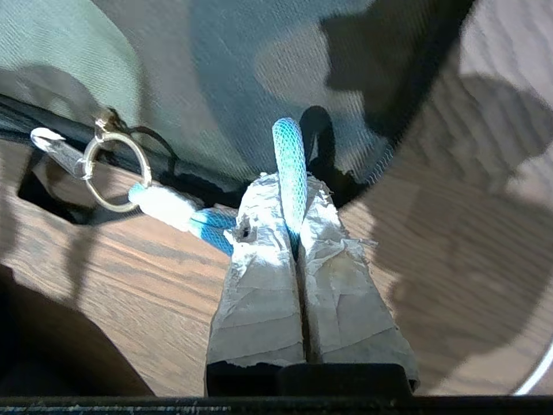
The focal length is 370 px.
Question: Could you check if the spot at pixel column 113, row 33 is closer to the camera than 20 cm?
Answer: yes

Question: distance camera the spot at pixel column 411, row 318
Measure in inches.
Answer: About 14.7 in.

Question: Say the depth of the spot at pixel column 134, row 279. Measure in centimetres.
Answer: I'd estimate 40.5 cm.

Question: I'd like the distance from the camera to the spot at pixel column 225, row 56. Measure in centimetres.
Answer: That's 13.9 cm.

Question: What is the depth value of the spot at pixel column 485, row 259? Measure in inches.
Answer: Somewhere near 13.2 in.

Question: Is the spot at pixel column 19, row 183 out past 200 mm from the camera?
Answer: yes

